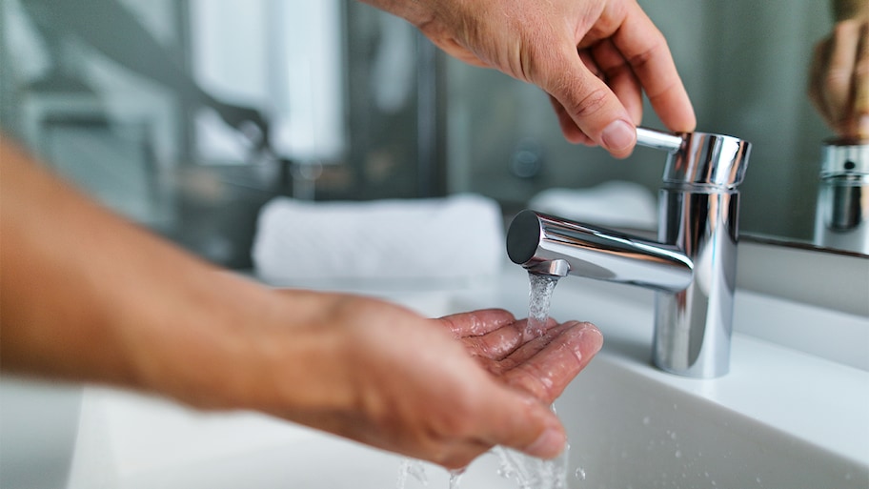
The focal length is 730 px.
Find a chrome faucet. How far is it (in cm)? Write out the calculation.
Position in the image: (665, 259)
Edges: (513, 261), (737, 231)
Size in the image = sqrt((737 - 513)^2 + (261 - 231)^2) = 226 px
True size: about 15.0 cm
Depth = focal length * true size / size in the image = 730 * 15.0 / 226 = 48.5 cm
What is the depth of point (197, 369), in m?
0.33
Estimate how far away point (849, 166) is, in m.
0.51
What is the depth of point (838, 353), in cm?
52.1
